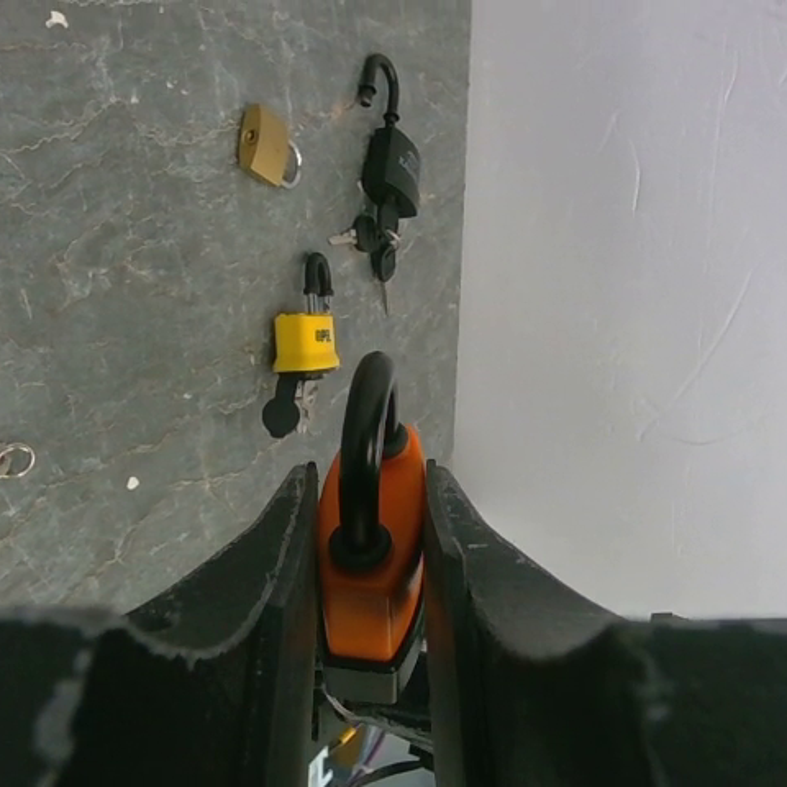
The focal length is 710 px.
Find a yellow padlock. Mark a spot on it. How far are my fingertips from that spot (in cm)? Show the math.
Where the fingertips would meet: pixel (374, 484), depth ~ 14.9 cm
Yellow padlock: pixel (268, 154), depth ~ 39.9 cm
Forward = object depth - fingertip depth = 39.9 - 14.9 = 25.0 cm
Right of the fingertips ~ -6.3 cm
Down from the fingertips ~ -15.4 cm
Distance = sqrt(forward**2 + right**2 + down**2) = sqrt(25.0**2 + (-6.3)**2 + (-15.4)**2) = 30.0 cm
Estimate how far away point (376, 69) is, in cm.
52.0
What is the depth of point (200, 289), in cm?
37.6
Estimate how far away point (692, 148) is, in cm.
67.7
